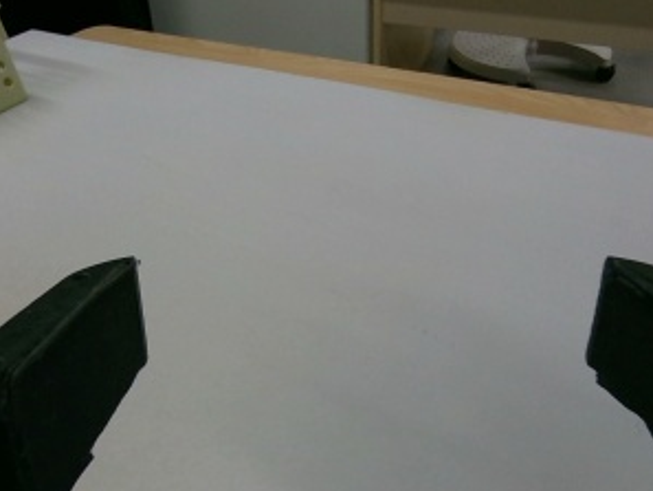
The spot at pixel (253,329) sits 236 mm from the camera.
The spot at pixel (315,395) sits 208 mm from the camera.
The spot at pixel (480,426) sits 193 mm from the camera.
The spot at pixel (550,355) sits 215 mm from the camera.
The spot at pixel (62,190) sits 336 mm from the camera.
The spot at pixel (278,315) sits 241 mm from the camera.
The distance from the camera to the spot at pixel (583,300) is 238 mm.
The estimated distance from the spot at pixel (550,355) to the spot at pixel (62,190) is 325 mm.
